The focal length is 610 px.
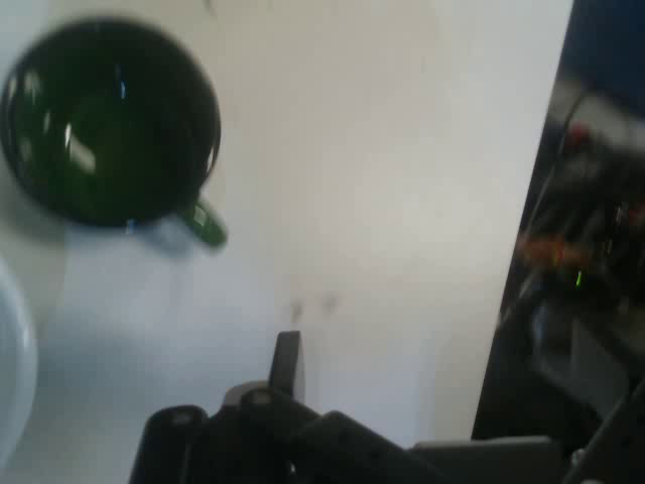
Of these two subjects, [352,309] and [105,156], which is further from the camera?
[352,309]

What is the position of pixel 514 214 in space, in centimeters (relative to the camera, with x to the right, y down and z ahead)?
(12.3, -1.7, 39.4)

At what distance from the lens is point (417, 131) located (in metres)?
0.384

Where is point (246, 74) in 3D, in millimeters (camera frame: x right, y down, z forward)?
(-46, -99, 363)

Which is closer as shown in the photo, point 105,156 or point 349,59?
point 105,156

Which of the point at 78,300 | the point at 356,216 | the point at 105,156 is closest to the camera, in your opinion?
the point at 105,156

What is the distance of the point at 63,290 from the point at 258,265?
0.348 ft

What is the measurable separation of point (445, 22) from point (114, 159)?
8.86 inches

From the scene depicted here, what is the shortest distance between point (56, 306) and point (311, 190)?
156 mm

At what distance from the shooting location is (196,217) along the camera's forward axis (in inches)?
12.89

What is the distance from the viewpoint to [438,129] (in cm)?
38.7

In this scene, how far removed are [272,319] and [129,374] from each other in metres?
0.084

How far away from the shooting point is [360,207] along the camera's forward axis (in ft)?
1.222

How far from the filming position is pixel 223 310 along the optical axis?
351 millimetres

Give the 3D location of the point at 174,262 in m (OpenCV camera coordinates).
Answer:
(-0.084, 0.012, 0.347)

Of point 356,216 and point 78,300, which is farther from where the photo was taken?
point 356,216

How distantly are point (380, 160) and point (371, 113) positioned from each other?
0.030 meters

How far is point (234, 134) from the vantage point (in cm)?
35.9

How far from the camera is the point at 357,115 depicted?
376mm

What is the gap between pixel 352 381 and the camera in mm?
365

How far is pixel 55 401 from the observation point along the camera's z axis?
0.330 meters

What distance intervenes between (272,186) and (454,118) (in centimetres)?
12.5

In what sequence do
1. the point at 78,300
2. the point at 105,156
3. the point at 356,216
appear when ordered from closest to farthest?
the point at 105,156 → the point at 78,300 → the point at 356,216
